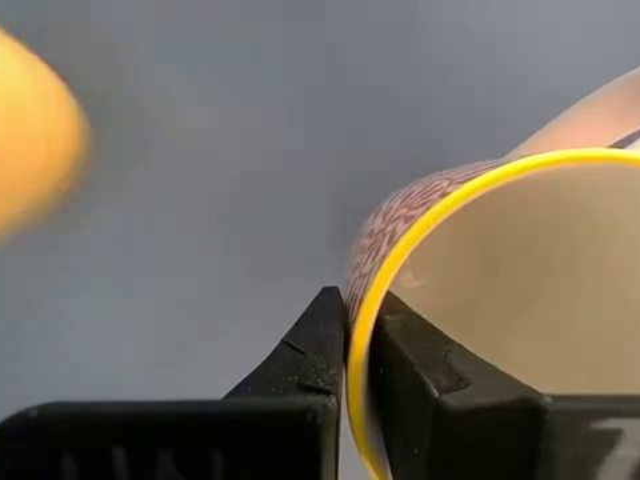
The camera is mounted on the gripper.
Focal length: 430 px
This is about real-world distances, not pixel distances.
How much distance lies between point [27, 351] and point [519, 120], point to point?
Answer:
28.2 centimetres
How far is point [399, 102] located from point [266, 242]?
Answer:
9.5 centimetres
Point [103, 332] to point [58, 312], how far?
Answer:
2.6 centimetres
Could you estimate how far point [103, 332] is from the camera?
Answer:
23.1 centimetres
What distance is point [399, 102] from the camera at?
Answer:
20.6 centimetres
